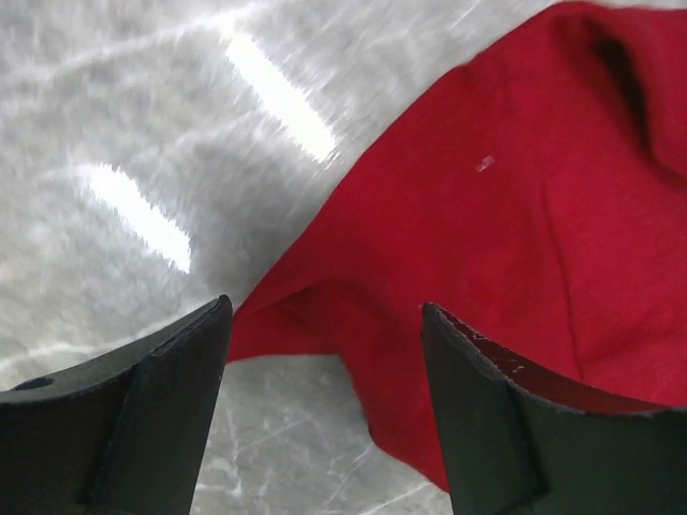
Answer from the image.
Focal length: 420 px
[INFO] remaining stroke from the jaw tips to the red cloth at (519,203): 2.4 inches
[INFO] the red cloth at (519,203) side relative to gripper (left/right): right
